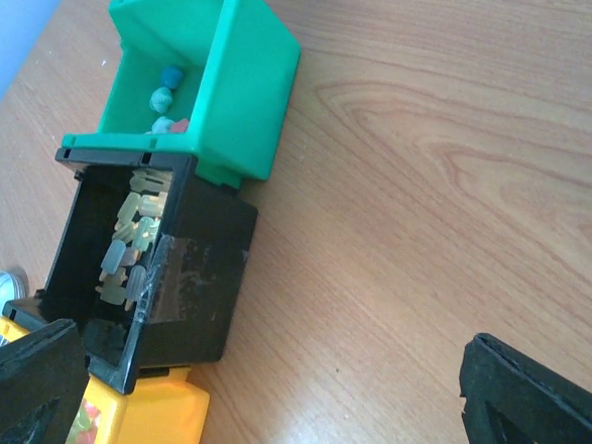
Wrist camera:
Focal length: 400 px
Question: Suppose someone pokes the green bin at (203, 21) so it slides left in the picture; does it go away from the centre or toward the centre of the frame?
Answer: away from the centre

Question: If this photo were printed on thin paper and viewed from the back against a light, which side would the green bin at (203, 21) be on, left or right?
Answer: right

Question: A card covers exactly one half of the image, left or right. Which half must it be if the lid is showing?
Answer: right

Question: Counting everything to the gripper's left as seen by the camera, is the lid one of the things counted?
Answer: yes

